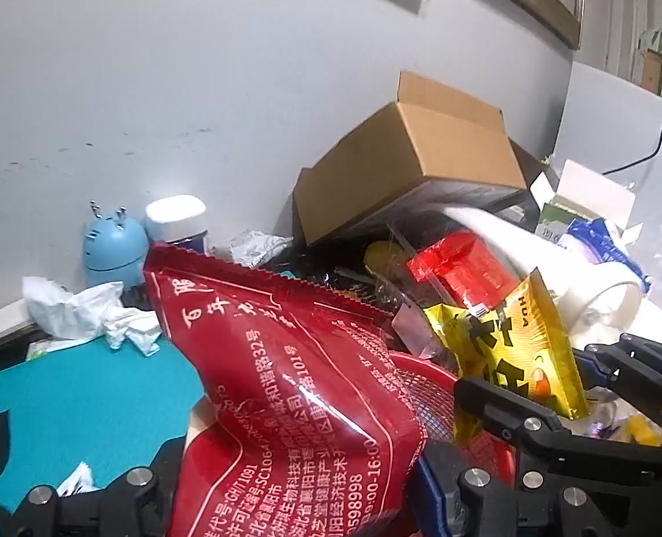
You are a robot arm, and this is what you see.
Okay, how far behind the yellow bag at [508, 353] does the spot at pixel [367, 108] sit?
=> 36.3 centimetres.
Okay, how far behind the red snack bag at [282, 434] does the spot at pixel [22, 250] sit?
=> 22.5 centimetres.
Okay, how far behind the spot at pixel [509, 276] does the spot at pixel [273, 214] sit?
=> 14.4 centimetres.
